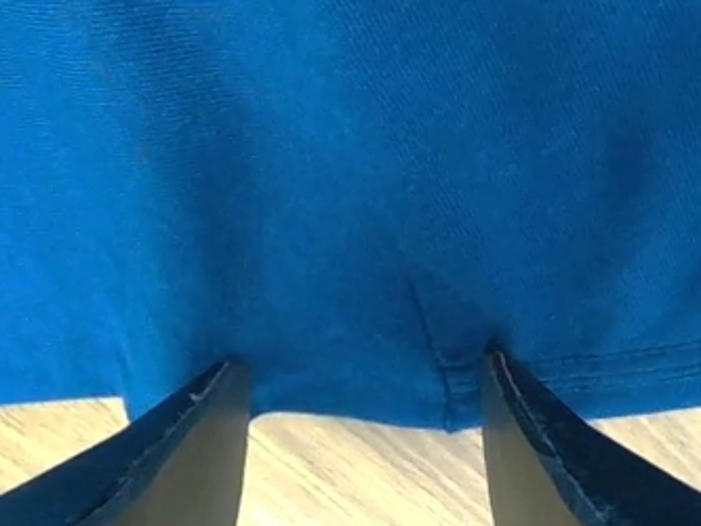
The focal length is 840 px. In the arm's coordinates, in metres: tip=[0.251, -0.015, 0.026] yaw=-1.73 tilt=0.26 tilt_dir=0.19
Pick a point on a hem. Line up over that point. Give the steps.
Hem: at (641, 379)
Going straight down, the gripper lands at: (364, 361)
Gap right in the image ≈ 0.050 m
Gap up in the image ≈ 0.000 m
Image right, in the arm's axes = (cos(yaw), sin(yaw)) = (cos(-1.73), sin(-1.73)) = (-0.159, -0.987)
Image up, in the arm's axes = (-sin(yaw), cos(yaw)) = (0.987, -0.159)
Move = gap right · image right + gap up · image up = 0.050 · (-0.159, -0.987) + 0.000 · (0.987, -0.159) = (-0.008, -0.049) m
New position = tip + move = (0.251, -0.015) + (-0.008, -0.049) = (0.243, -0.064) m
Length of the move = √((-0.008)² + (-0.049)²) = 0.050 m
Lined up to begin with (within 0.02 m)? 0.050 ≥ 0.02, so no
